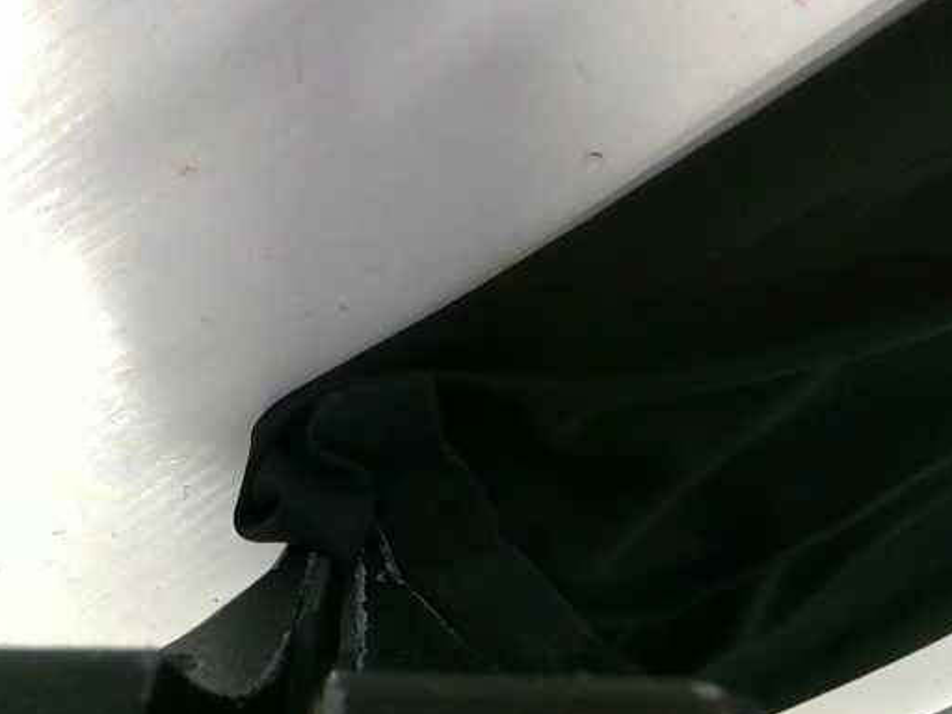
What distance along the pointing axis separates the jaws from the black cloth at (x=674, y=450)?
1.9 cm in the pointing direction.
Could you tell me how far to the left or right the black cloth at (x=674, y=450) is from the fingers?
Estimate: 7.0 cm to the right.
